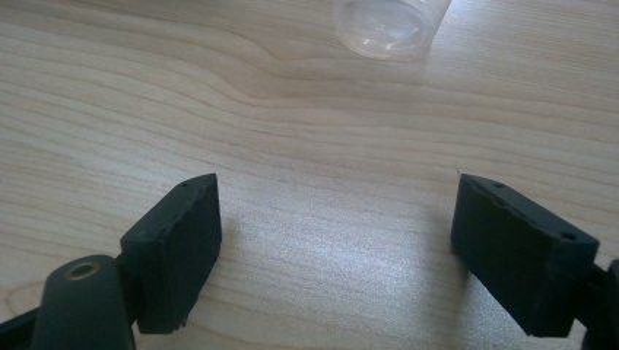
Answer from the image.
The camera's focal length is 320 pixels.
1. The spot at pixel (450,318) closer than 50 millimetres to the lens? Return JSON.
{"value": false}
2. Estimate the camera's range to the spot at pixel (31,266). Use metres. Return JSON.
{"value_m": 0.100}
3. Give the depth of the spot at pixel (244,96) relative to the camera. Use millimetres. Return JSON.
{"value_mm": 134}
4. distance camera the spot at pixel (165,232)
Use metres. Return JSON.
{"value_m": 0.062}
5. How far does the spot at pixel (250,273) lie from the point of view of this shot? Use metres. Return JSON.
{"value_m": 0.099}
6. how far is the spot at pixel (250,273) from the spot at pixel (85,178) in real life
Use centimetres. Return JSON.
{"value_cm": 7.2}
